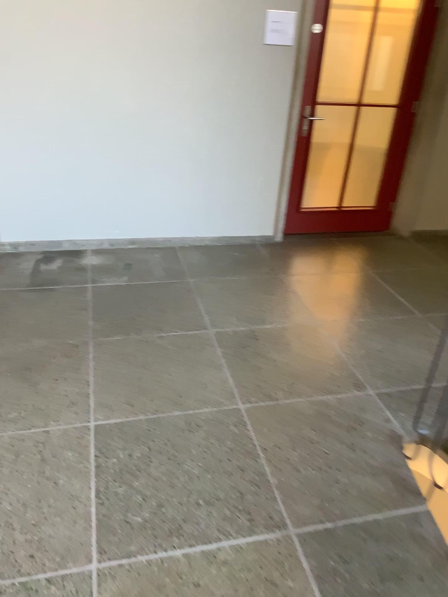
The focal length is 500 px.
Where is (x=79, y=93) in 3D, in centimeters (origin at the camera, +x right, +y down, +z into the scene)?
(-98, -135, 337)

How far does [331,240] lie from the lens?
4359mm

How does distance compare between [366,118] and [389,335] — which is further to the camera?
[366,118]

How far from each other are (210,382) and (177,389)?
17cm

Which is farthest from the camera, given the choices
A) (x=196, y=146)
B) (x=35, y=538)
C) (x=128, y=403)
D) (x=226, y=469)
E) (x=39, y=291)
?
(x=196, y=146)

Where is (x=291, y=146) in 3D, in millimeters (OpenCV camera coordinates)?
(539, -1141, 3898)

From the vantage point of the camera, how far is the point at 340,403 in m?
2.42

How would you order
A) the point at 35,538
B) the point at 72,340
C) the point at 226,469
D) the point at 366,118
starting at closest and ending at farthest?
the point at 35,538 → the point at 226,469 → the point at 72,340 → the point at 366,118

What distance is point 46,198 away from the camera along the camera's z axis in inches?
144

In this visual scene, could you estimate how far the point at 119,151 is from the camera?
3605mm

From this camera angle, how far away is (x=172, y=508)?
183cm

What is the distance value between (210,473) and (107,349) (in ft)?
3.26

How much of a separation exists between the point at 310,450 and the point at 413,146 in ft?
10.1

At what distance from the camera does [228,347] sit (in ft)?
9.14

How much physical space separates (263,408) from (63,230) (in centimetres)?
227

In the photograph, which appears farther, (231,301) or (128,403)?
(231,301)

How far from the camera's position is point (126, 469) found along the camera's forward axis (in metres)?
1.98

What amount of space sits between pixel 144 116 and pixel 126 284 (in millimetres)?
1210

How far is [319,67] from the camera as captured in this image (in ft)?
12.5

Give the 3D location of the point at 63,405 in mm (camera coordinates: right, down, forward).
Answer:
(-733, 521, 2271)

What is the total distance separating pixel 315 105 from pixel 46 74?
6.57ft

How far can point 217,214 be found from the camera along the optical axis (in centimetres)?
402

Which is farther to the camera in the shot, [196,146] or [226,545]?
[196,146]
